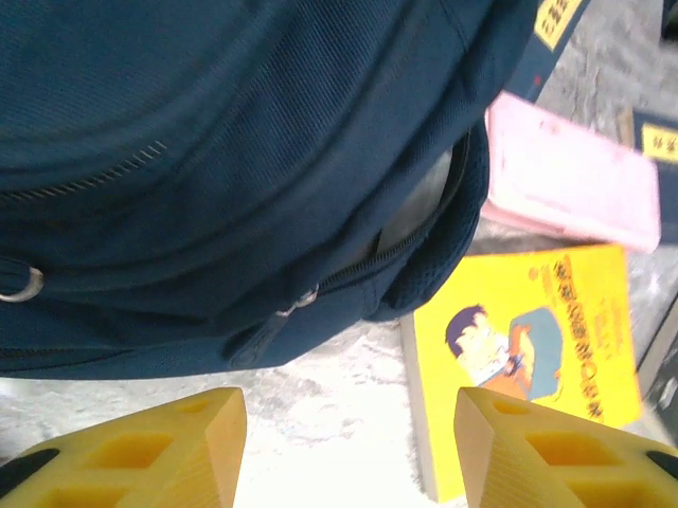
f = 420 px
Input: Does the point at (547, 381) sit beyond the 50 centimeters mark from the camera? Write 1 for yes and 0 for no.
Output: 0
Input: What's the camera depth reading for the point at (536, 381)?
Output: around 28.7 centimeters
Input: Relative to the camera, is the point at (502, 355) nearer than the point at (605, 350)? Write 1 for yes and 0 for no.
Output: 1
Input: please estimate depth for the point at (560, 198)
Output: around 30.7 centimeters
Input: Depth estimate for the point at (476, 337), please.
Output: around 27.0 centimeters
